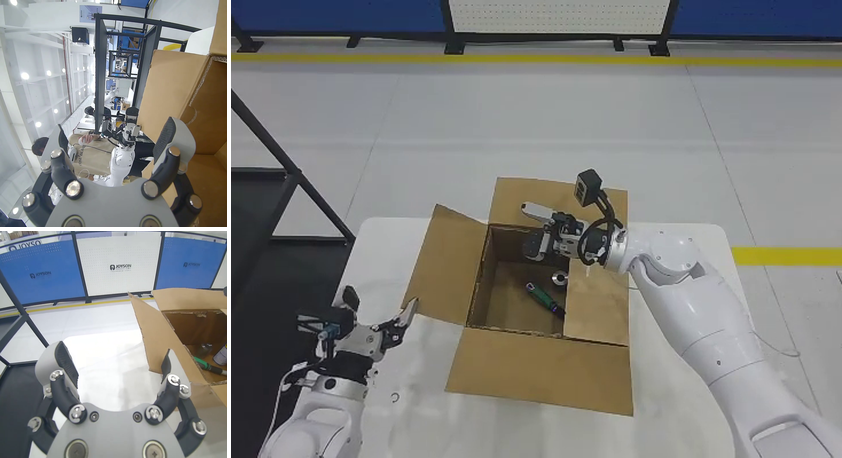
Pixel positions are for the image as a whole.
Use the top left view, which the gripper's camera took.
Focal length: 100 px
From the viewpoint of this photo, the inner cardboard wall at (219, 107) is 7 inches away.
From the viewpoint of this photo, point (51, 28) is 117 inches away.
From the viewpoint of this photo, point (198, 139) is 9 inches away.
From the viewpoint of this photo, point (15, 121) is 125 inches away.
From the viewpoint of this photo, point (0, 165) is 113 inches away.
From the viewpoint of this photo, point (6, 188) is 109 inches away.
